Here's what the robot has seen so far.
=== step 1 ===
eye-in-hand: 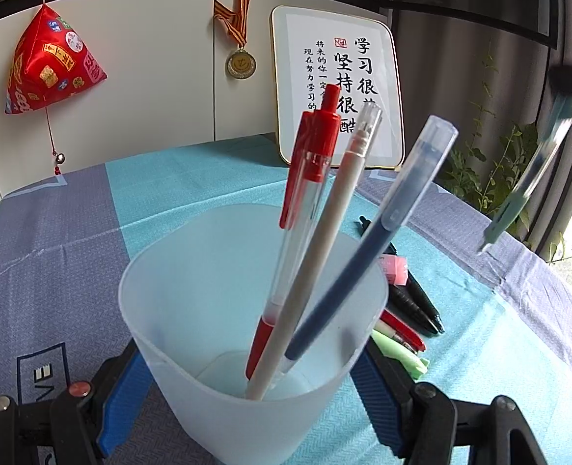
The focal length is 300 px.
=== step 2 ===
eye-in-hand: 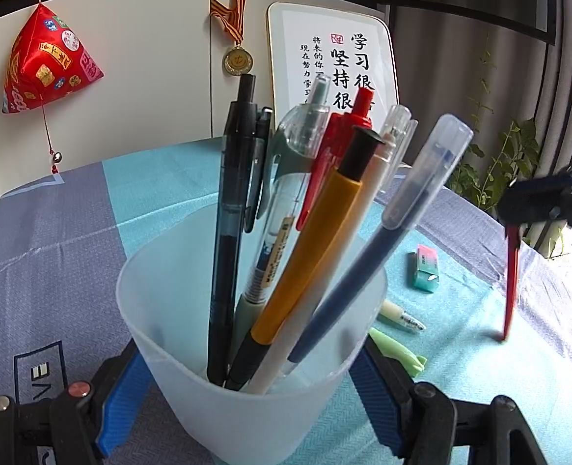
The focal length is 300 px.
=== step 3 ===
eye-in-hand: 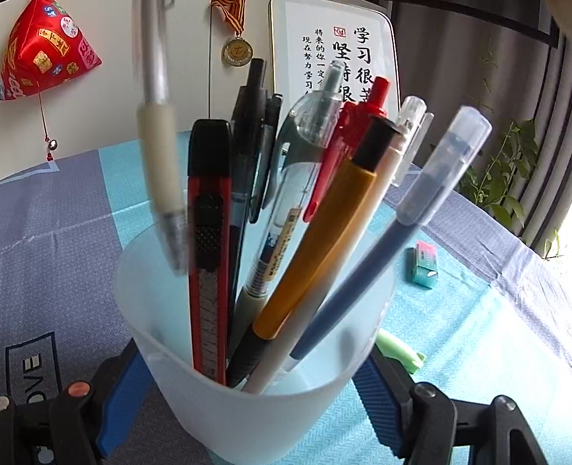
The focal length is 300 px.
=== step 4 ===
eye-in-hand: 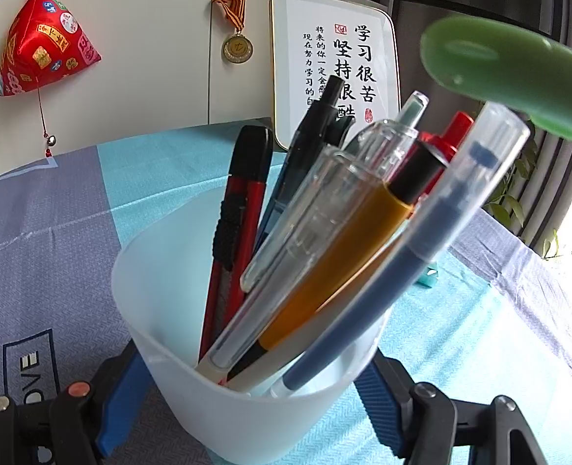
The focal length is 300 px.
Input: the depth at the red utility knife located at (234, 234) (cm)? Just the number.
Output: 9.4
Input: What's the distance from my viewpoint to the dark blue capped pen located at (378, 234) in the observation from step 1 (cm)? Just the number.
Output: 7.9
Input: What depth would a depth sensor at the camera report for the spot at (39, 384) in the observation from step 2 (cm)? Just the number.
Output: 11.3
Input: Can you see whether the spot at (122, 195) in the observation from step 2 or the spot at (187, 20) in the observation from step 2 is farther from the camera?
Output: spot at (187, 20) in the observation from step 2
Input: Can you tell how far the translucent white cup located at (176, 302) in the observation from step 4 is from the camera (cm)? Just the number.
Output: 10.5
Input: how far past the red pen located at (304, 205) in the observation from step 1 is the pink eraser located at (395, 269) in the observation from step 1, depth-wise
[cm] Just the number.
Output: 10.9
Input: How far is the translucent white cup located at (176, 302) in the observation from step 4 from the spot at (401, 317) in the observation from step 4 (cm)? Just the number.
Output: 14.9
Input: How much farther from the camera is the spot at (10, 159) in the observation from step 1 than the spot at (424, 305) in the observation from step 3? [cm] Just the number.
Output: 20.6
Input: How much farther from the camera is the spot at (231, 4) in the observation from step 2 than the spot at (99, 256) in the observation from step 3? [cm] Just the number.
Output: 30.6
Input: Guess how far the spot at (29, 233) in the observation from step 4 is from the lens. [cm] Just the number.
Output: 19.4
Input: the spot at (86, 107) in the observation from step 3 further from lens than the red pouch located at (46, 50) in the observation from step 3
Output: Yes
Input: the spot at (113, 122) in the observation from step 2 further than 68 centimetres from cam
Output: No
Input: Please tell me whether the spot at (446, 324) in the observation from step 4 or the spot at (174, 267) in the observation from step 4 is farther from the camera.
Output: spot at (446, 324) in the observation from step 4
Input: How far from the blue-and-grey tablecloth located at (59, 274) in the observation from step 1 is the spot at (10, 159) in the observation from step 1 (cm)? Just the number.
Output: 47.3
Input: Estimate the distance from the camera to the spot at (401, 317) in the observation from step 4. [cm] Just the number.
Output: 18.8
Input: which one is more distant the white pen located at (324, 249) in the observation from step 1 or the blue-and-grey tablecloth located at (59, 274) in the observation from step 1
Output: blue-and-grey tablecloth
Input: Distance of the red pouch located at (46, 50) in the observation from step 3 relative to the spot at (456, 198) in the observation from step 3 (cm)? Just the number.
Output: 61.6
